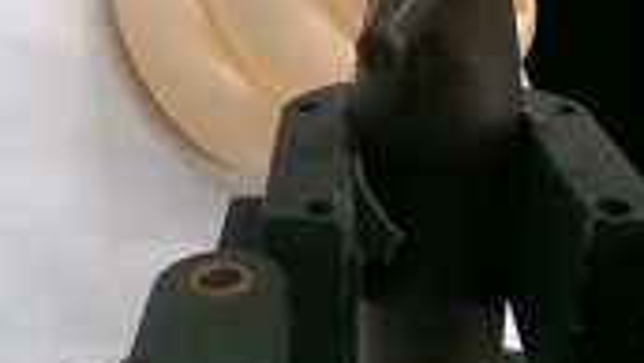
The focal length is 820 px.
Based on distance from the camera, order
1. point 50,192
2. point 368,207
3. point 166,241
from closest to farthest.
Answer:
point 368,207, point 50,192, point 166,241

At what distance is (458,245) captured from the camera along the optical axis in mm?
96

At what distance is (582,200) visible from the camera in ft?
0.259

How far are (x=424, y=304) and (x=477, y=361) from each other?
0.037 ft

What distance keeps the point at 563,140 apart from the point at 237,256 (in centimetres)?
4.0

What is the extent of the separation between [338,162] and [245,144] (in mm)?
151

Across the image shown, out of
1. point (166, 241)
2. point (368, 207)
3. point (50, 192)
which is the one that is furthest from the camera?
point (166, 241)

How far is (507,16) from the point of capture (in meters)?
0.094

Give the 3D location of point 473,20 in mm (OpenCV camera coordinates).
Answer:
(17, -18, 91)

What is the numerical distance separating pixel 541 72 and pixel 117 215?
119.8cm

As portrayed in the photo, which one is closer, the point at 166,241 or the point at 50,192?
the point at 50,192

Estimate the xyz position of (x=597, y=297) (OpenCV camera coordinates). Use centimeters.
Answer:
(2.7, 1.1, 7.9)

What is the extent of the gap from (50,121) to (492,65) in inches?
5.71

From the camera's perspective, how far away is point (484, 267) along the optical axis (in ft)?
0.323

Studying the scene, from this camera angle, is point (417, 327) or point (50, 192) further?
point (50, 192)

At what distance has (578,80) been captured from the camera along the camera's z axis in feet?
4.200

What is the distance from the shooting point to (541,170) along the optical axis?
0.298 ft

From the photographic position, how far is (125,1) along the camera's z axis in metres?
0.231

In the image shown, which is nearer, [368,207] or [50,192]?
[368,207]

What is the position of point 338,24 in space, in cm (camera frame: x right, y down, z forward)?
(0.4, -4.0, 20.7)

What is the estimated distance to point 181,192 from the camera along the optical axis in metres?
0.237

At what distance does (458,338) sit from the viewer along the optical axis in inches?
3.90

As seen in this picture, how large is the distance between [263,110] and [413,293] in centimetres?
13.9
